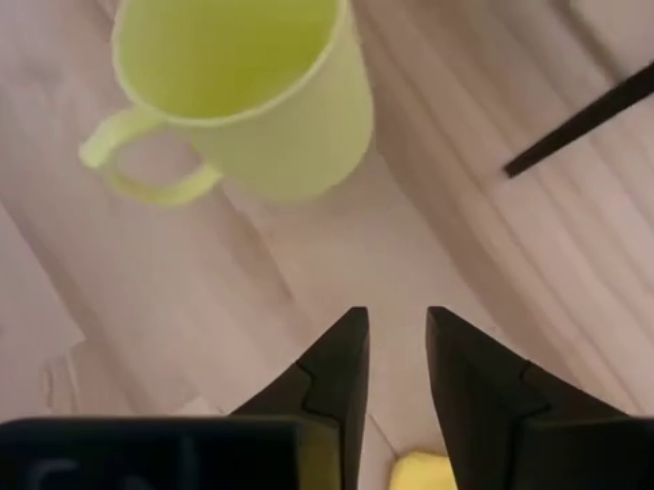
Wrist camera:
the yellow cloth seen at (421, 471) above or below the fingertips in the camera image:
Below.
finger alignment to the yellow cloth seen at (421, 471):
3.2 cm right, 19.9 cm down.
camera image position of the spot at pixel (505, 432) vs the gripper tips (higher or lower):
Lower.
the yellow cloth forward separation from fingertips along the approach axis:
13.8 cm.
